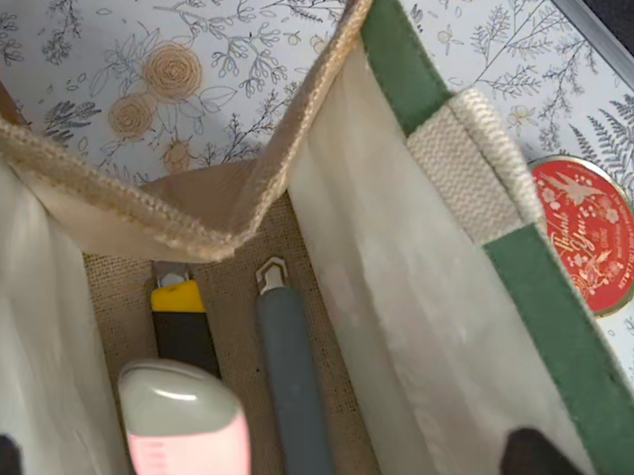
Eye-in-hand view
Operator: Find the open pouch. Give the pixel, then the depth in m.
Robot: [400, 178], 0.221 meters
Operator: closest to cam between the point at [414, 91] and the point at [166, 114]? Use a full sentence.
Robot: In the comparison between the point at [414, 91] and the point at [166, 114], the closer to the camera is the point at [414, 91].
